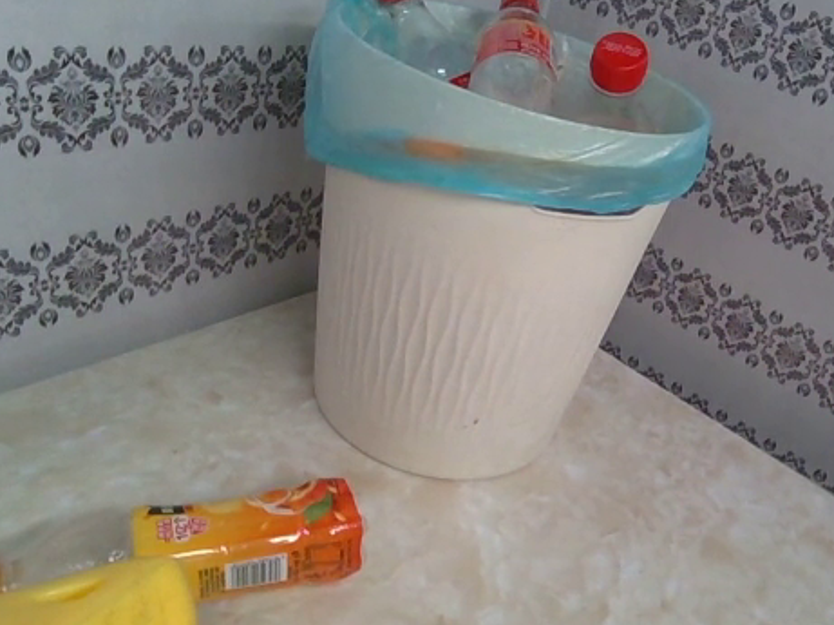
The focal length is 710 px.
Prompt: Along the approach direction, how far is the orange-labelled bottle located at (254, 540) past the fingertips?
Response: ~23.8 cm.

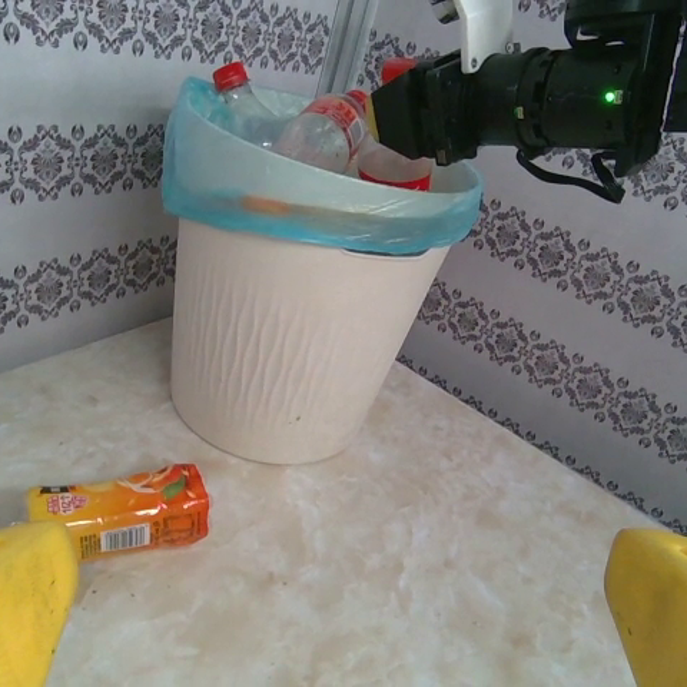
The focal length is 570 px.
Prompt: Along the approach direction, how far is the round cream-white bin located at (282, 344) past the fingertips?
Response: ~35.5 cm.

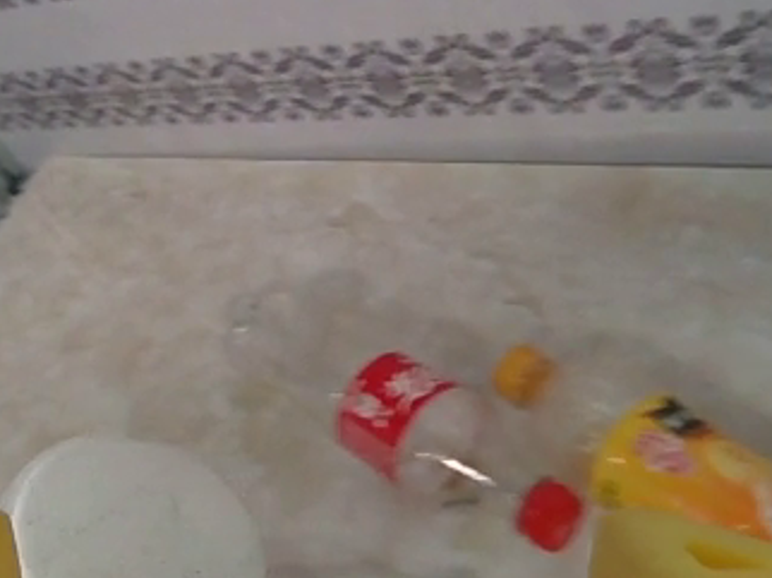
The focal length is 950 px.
Prompt: Along the approach direction, how far is the red-labelled bottle located at (396, 413) past the fingertips?
Response: ~31.1 cm.

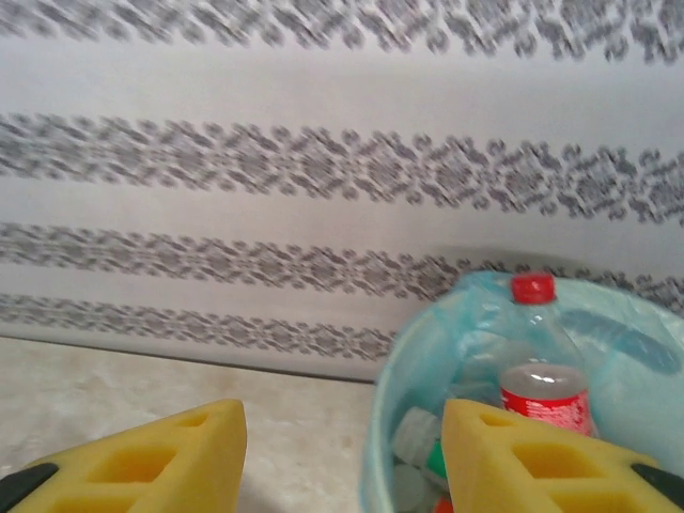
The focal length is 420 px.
Prompt: Along the approach direction, how far is the bin located at (625, 369) past the fingertips?
Response: ~19.8 cm.

